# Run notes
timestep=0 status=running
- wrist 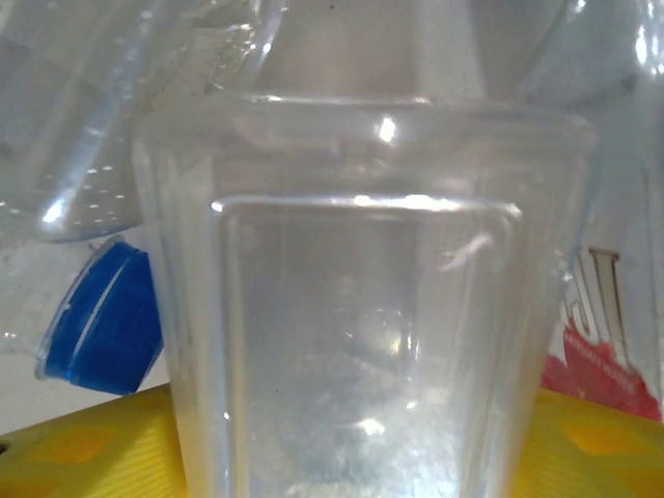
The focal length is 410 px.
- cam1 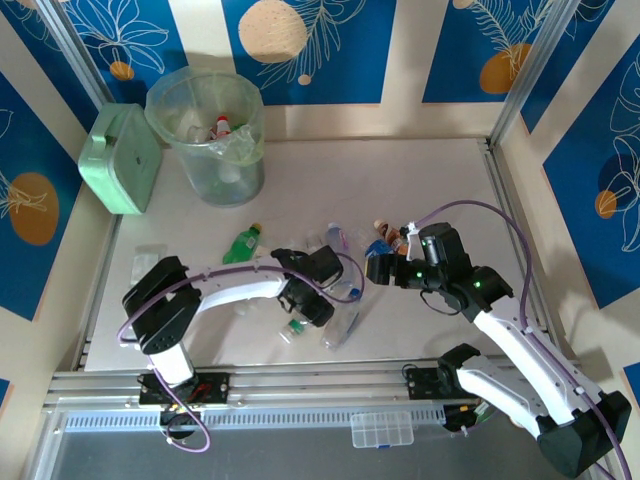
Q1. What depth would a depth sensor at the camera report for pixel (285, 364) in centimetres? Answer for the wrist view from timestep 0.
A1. 7.0

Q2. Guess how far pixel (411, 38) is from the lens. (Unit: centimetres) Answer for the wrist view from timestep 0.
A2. 9.7

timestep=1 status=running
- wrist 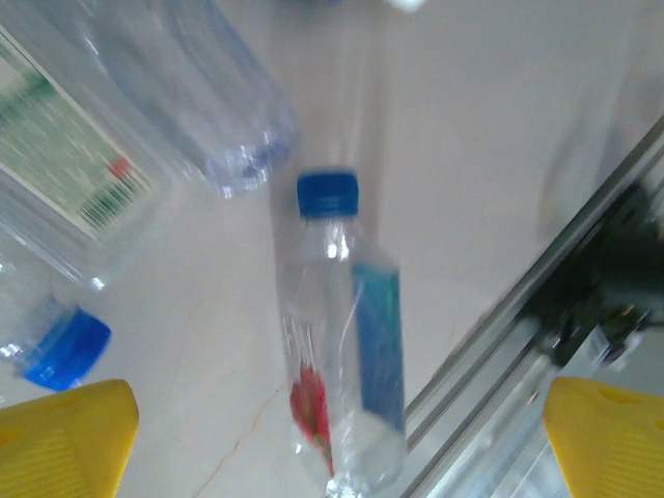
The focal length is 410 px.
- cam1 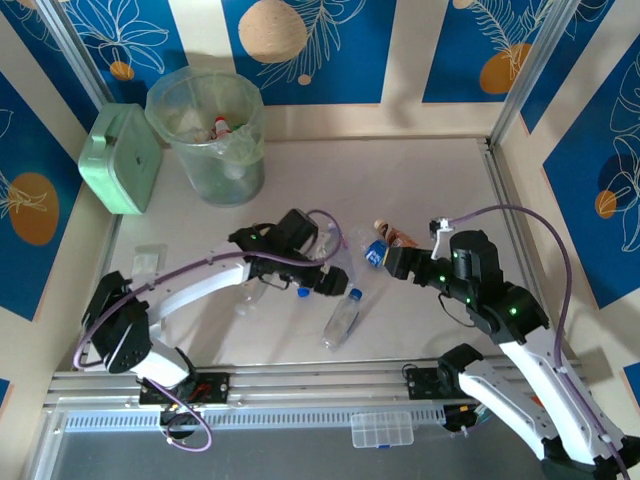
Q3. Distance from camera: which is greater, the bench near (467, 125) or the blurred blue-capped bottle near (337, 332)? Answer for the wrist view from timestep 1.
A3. bench

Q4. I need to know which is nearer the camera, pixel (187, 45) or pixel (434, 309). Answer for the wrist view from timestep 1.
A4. pixel (187, 45)

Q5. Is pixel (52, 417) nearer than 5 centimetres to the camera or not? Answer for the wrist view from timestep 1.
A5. no

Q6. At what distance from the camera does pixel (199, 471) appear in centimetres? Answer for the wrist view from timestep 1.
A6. 21.0

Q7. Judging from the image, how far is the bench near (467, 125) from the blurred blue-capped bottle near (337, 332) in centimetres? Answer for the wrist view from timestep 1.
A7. 17.8

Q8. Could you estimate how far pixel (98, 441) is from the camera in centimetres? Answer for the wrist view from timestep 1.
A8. 8.1

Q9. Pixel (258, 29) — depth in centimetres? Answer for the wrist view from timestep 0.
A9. 9.4

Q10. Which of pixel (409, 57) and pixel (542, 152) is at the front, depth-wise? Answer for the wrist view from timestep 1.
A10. pixel (409, 57)

